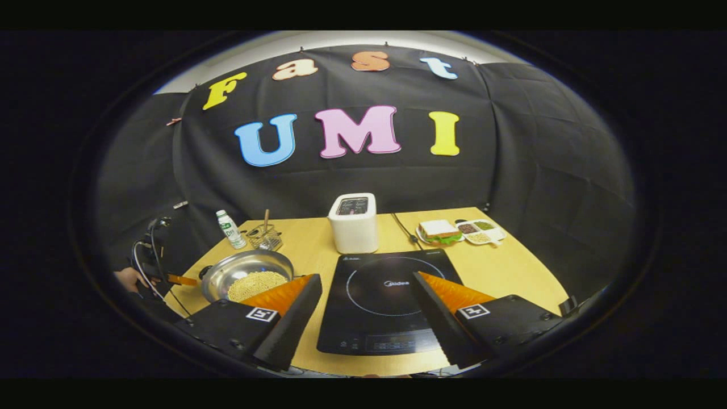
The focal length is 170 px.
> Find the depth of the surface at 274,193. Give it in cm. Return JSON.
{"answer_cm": 79.1}
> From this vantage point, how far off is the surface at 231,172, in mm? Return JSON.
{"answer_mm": 696}
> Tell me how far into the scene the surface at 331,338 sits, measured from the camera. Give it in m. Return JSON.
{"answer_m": 0.206}
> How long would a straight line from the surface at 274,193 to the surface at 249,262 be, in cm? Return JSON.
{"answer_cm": 49.3}
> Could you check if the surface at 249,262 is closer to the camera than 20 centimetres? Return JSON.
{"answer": false}
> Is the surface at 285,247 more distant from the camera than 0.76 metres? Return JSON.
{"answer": false}
